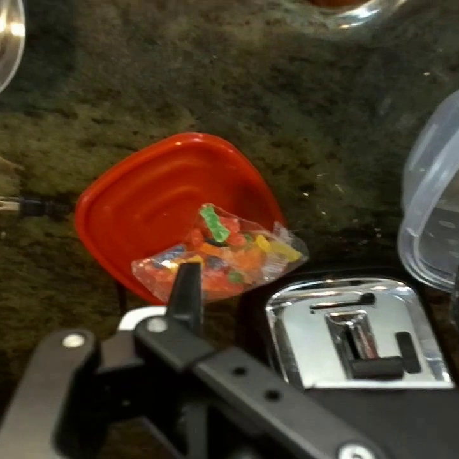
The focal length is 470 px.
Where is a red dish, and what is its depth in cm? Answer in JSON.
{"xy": [189, 171], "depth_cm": 36.1}
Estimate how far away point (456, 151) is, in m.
0.283
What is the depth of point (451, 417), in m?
0.088
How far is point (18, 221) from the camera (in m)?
0.387
